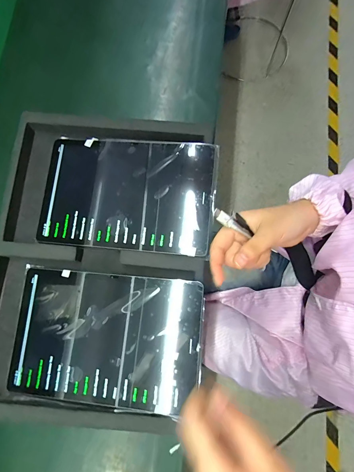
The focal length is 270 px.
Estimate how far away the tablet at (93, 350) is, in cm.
36.1
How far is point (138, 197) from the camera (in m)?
0.394
